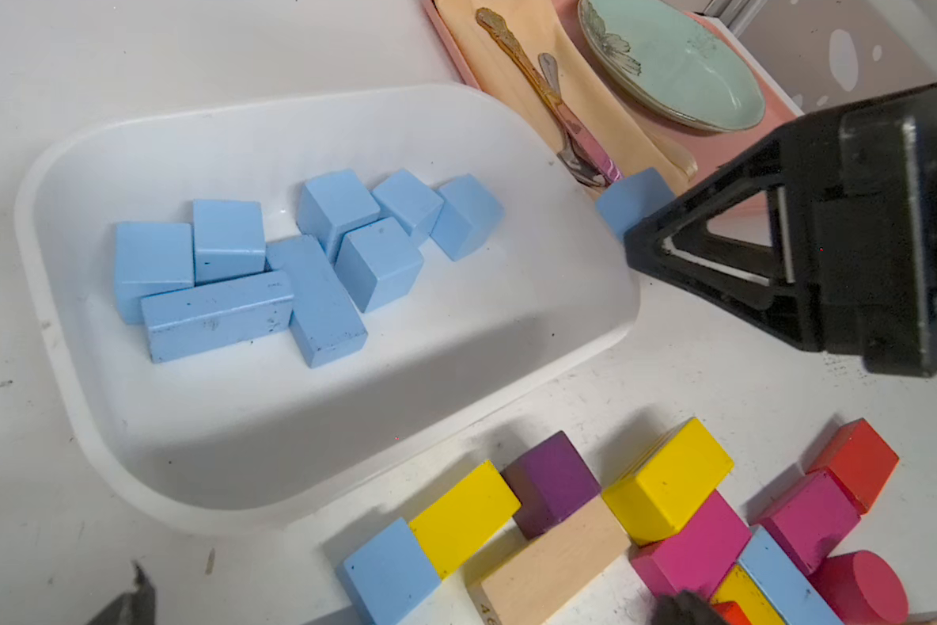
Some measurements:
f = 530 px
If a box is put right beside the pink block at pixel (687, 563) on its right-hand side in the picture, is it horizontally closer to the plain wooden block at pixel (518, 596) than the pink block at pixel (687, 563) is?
No
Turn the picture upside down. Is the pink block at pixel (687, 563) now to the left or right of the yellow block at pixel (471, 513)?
Left
